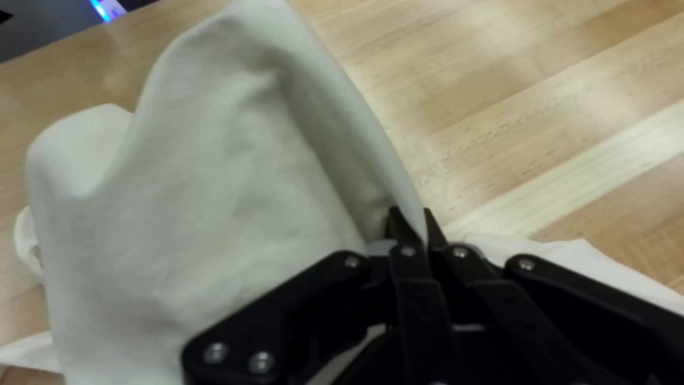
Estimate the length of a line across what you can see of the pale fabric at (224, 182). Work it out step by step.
Real size ≈ 16.4 cm
Opposite edges: (46, 290), (363, 100)
Size in the image = √((363 - 46)² + (290 - 100)²) = 370 px
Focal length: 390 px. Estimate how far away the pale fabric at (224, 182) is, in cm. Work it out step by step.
Depth = focal length · real size / size in the image = 390 · 16.4 / 370 = 17.3 cm
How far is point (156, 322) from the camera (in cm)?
17.4
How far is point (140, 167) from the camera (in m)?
0.178
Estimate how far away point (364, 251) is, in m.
0.175
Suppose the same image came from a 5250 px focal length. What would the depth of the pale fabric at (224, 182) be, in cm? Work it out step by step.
Depth = focal length · real size / size in the image = 5250 · 16.4 / 370 = 232.7 cm
